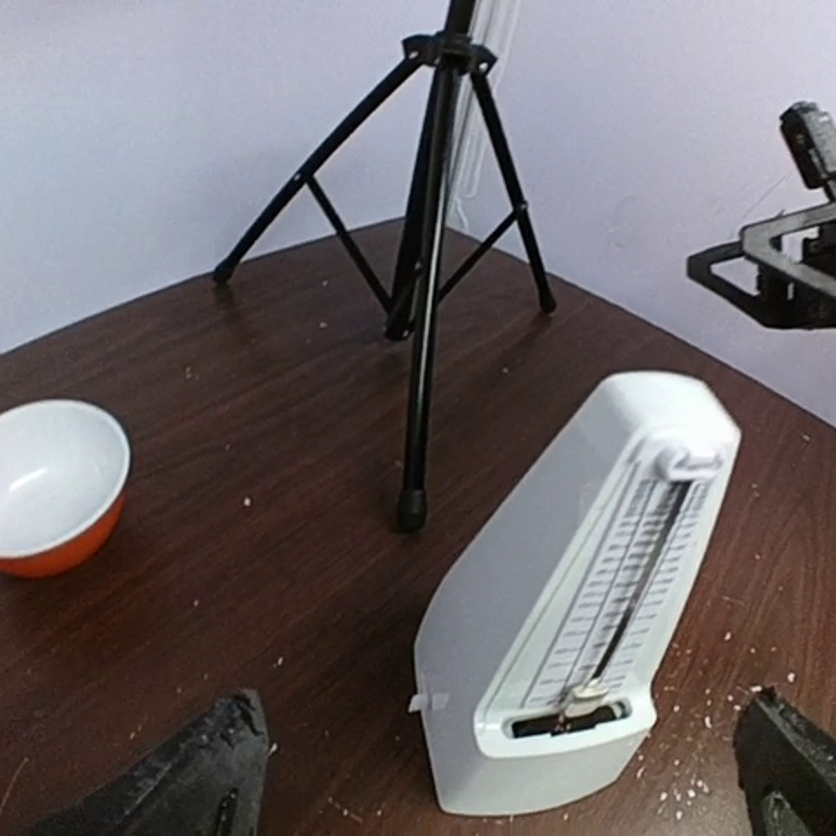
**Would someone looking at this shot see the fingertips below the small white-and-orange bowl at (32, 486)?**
yes

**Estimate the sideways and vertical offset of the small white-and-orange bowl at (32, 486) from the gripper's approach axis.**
11.0 inches left and 2.2 inches down

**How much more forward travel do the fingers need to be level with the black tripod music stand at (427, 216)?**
around 12.1 inches

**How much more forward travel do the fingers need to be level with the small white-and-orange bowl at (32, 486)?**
around 6.6 inches

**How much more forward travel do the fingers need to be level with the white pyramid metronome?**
around 3.1 inches

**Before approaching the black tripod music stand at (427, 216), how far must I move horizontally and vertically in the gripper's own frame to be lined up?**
1.9 inches left and 2.5 inches up

